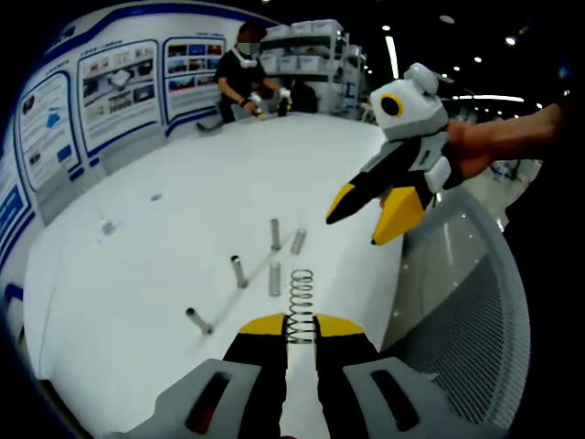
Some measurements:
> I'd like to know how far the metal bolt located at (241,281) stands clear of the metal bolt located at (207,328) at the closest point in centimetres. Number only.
7.0
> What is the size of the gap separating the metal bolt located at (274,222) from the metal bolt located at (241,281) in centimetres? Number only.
7.1
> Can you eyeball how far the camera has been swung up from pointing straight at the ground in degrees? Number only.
51
